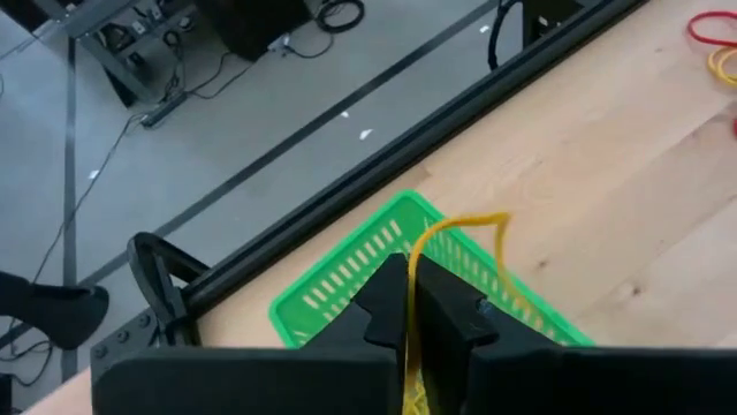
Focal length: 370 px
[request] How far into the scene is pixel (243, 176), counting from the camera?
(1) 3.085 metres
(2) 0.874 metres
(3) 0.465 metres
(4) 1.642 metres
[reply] 4
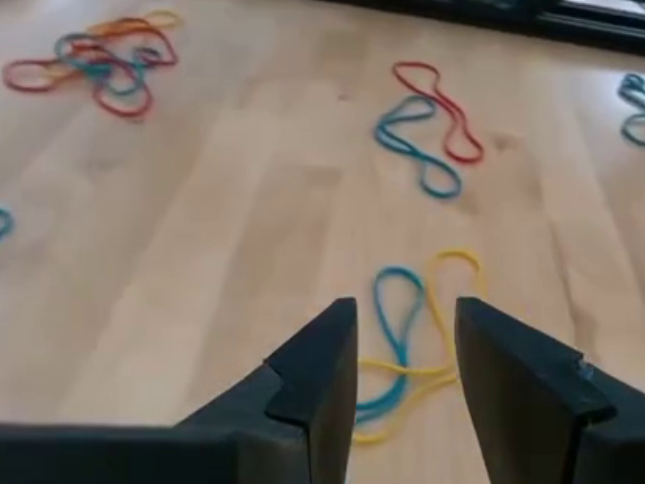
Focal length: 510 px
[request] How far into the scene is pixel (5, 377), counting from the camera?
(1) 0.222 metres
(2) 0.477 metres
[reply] 1
